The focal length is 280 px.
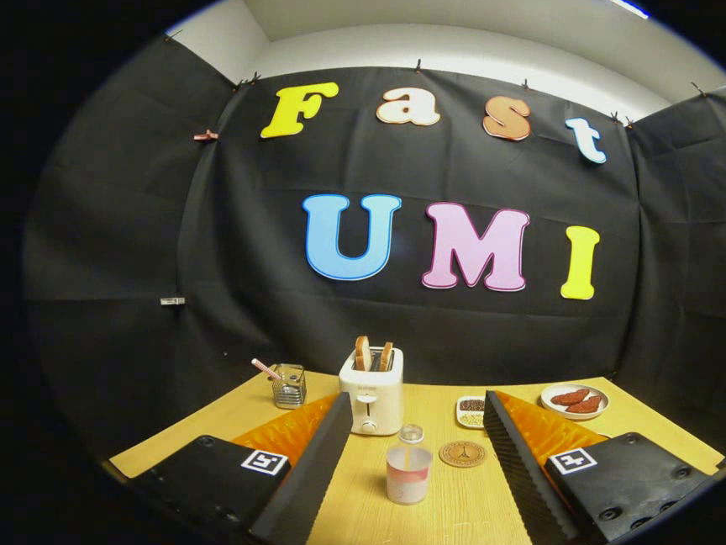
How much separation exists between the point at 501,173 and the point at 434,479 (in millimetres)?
995

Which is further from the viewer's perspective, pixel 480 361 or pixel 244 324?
pixel 244 324

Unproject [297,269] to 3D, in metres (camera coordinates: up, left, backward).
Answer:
(0.012, 0.213, -0.869)

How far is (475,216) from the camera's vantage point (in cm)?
80.7

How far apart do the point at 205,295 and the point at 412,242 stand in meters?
0.774

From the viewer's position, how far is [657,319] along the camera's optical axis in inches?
23.57

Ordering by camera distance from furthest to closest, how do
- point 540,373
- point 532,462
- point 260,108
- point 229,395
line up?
point 260,108 > point 540,373 > point 229,395 > point 532,462

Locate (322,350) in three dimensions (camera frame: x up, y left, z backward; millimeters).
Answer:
(-281, 139, -850)

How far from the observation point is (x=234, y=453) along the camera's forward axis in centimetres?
6.8

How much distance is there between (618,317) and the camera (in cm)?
73.8

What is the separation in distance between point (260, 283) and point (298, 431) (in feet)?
2.729

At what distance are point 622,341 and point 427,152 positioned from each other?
1.187 m

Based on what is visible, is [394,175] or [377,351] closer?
[377,351]

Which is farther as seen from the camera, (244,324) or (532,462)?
(244,324)

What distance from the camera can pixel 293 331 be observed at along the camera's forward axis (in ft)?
2.816

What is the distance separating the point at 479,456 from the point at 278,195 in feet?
3.255

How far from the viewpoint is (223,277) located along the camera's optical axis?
2.954ft

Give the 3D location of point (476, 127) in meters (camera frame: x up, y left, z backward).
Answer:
(0.616, -0.373, -0.809)

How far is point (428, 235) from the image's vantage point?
82.2 cm

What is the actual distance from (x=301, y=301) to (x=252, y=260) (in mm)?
232

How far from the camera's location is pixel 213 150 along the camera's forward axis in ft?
2.997

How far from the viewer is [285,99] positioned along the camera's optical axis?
2.942 feet

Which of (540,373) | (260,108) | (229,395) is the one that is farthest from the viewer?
(260,108)
